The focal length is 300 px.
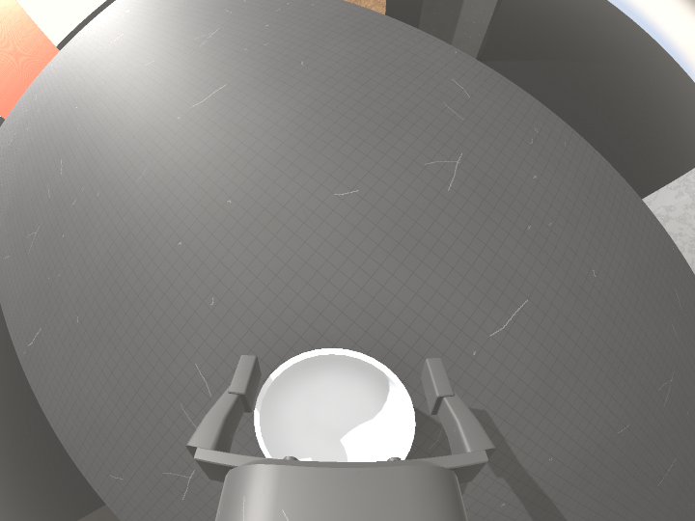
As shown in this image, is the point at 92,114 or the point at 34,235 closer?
the point at 34,235

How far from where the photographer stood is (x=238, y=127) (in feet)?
0.686

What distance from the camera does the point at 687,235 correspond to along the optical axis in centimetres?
71.8

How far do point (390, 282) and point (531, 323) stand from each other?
0.325 ft

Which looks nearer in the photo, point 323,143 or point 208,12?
point 323,143

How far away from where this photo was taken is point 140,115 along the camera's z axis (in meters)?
0.221

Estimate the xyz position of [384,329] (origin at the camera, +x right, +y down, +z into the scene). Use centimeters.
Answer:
(2.2, 4.0, 17.3)

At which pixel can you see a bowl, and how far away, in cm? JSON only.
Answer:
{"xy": [334, 409], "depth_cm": 16.0}

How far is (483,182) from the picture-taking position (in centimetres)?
19.2

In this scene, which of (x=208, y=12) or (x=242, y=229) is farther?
(x=208, y=12)

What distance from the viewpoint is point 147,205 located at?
0.198 meters

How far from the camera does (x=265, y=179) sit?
19.7 centimetres

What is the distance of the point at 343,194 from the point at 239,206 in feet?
0.230

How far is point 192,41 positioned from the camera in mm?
243

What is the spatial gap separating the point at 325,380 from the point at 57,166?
365mm

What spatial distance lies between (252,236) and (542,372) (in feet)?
0.695

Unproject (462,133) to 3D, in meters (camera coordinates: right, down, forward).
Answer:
(0.086, -0.095, 0.202)

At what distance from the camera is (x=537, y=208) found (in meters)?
0.187
